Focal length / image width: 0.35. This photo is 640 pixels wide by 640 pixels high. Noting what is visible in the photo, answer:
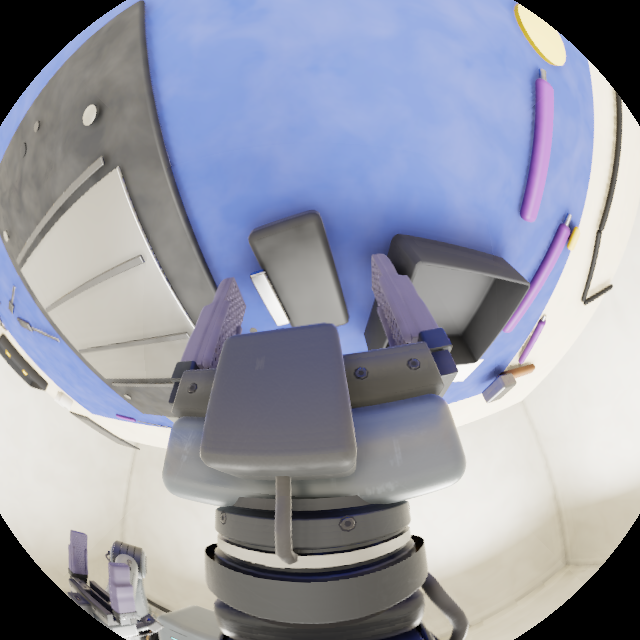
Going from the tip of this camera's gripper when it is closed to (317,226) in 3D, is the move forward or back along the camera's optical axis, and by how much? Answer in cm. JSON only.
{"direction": "back", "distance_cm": 2.6}

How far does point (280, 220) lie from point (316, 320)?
0.275 ft

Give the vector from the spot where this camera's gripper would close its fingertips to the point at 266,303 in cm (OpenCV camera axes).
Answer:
(-2.8, 1.5, 0.4)

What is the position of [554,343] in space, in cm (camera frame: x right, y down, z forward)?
(54.6, 5.5, 31.9)

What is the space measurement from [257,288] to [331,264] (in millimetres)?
53

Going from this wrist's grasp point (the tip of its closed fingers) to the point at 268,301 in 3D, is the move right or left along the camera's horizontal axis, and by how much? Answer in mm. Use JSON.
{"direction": "left", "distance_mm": 26}

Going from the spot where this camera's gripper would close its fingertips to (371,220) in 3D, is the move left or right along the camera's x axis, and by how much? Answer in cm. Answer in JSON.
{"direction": "right", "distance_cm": 4.7}

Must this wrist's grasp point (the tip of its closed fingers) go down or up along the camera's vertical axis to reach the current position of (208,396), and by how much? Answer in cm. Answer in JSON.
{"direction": "down", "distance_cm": 5.4}

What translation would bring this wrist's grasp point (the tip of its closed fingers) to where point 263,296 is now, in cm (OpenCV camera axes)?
(-2.9, 1.1, -0.1)

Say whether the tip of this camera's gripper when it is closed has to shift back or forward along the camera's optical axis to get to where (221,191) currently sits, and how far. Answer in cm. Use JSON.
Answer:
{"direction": "back", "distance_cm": 3.4}

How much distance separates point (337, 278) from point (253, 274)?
2.31 inches

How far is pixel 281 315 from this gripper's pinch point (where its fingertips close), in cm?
3.2

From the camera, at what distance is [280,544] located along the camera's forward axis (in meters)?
0.027

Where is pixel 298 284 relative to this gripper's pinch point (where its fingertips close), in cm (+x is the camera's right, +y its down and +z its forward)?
(-0.4, 0.2, 0.2)

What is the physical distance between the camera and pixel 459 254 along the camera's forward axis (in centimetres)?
13.9

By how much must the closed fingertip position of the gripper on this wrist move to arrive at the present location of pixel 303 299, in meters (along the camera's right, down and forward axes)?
(-0.001, 0.012, 0.011)

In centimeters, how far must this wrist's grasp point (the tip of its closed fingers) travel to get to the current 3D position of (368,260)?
5.3

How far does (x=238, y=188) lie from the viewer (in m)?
0.122

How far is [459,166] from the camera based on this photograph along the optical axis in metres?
0.113

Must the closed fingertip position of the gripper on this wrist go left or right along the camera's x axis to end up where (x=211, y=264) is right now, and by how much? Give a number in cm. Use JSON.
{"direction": "left", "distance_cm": 7.4}
